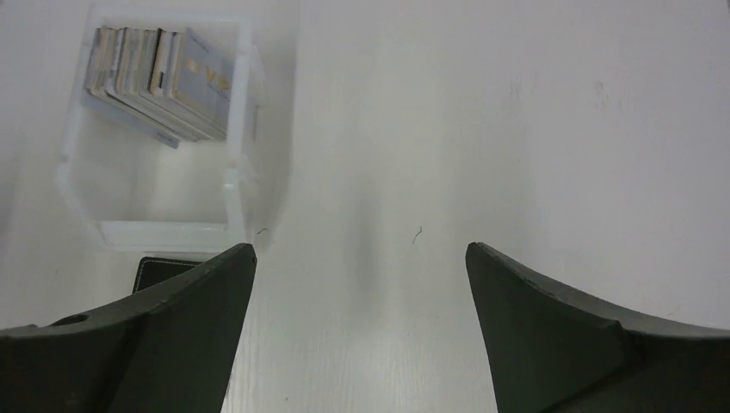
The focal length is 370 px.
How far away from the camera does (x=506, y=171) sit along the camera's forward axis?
0.351m

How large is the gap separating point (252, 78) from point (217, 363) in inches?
9.03

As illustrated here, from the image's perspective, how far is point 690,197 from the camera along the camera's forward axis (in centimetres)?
35.8

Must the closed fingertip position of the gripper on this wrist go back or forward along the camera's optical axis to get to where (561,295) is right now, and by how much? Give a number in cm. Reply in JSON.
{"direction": "back", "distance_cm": 5.8}

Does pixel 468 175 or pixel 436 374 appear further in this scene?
pixel 468 175

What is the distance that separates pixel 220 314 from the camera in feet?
0.373

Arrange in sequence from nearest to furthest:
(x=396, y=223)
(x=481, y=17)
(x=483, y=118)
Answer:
(x=396, y=223)
(x=483, y=118)
(x=481, y=17)

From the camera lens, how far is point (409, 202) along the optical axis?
337mm

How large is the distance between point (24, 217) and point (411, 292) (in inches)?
13.19

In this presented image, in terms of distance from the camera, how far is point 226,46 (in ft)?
0.950

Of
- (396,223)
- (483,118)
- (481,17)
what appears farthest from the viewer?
(481,17)

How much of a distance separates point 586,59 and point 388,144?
0.234 m

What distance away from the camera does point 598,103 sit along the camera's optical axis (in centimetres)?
37.5

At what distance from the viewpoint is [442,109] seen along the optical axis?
361 mm

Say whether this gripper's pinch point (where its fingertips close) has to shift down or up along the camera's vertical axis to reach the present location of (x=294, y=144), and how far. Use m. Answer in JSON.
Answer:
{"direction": "up", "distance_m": 0.076}

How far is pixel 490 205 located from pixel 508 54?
0.164 metres

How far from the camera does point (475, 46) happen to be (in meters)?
0.381

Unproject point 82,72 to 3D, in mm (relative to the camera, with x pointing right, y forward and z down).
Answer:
(-199, 261, -96)

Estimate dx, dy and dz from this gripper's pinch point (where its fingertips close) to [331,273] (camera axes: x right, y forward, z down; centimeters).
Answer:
(-2.5, 16.9, 3.9)

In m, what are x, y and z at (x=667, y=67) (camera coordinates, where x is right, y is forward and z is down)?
(0.323, 0.391, -0.149)

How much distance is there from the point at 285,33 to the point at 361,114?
0.114 meters

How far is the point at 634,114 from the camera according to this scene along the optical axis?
37.5cm

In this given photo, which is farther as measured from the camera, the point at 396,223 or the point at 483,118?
the point at 483,118

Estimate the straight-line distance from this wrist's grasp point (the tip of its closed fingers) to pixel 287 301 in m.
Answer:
0.183

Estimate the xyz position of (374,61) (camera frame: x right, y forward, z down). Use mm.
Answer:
(12, 369, -145)

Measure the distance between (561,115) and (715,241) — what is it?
0.184 m

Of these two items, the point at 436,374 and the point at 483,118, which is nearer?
the point at 436,374
